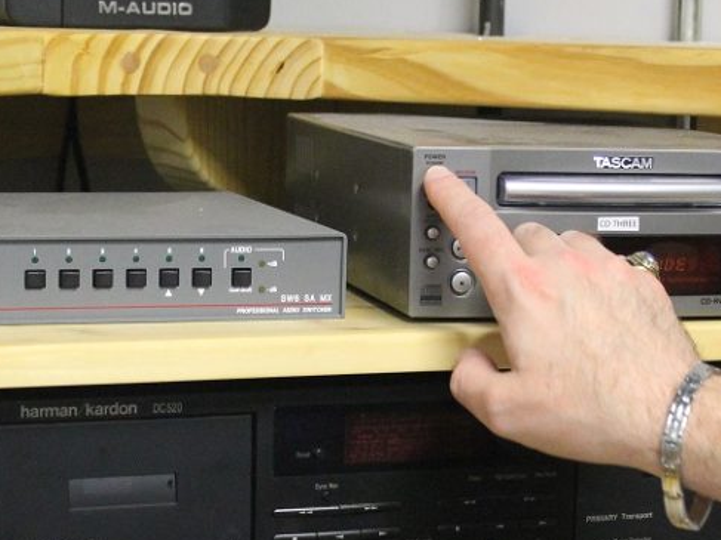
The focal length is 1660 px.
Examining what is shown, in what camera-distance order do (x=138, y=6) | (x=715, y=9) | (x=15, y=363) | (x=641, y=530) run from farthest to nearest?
1. (x=715, y=9)
2. (x=138, y=6)
3. (x=641, y=530)
4. (x=15, y=363)

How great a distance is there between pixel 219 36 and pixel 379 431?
0.32 m

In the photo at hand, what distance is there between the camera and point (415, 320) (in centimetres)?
89

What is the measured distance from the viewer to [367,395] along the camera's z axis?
2.92ft

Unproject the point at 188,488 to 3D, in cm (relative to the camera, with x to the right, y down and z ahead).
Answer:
(-9, 11, 86)

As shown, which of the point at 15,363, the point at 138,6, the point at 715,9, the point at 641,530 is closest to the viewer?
the point at 15,363

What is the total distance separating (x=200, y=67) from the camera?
1065mm

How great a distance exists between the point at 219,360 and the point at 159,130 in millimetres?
367

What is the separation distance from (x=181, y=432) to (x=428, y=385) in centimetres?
14

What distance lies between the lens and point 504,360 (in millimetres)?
874

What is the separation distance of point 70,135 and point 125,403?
2.03 ft

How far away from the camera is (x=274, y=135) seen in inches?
49.8

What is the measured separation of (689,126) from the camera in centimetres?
137

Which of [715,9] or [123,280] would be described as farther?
[715,9]

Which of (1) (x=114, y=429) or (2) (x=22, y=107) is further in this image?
(2) (x=22, y=107)

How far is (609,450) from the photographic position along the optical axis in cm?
80

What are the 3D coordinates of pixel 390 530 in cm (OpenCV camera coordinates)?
(2, 14, 89)

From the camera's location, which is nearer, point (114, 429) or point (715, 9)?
point (114, 429)

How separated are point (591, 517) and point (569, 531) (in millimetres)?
16

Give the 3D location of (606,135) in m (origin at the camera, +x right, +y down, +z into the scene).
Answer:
(0.15, -0.08, 0.98)

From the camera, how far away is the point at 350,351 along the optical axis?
2.80 ft

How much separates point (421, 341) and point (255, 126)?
42 centimetres

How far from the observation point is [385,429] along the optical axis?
894 millimetres
